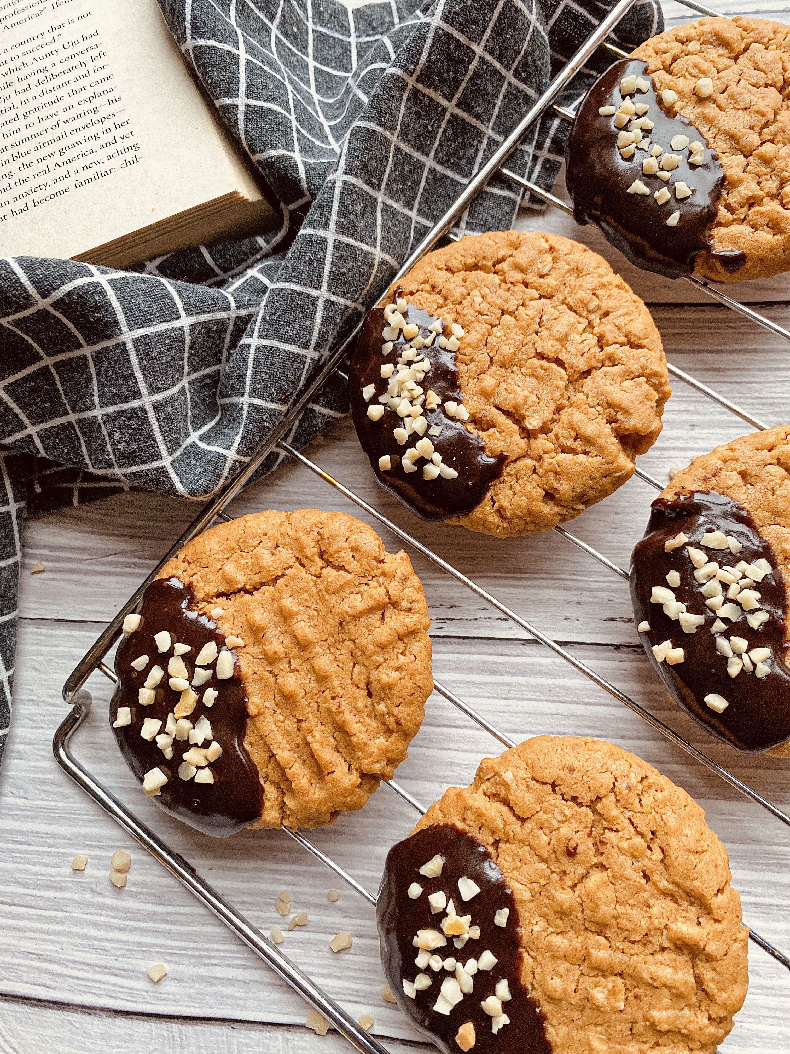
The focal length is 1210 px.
So how far away from us is the chocolate-dipped cookie at pixel [272, 674] in this picture? Answer in cm. No need to be exact. about 25 cm
So how far away from us is the spot at [15, 743] in this picture? Answer in cm. No need to be exact. about 28 cm
So how far away from us is the spot at [29, 646] in this picture? Answer in cm. No need to be exact. about 28 cm
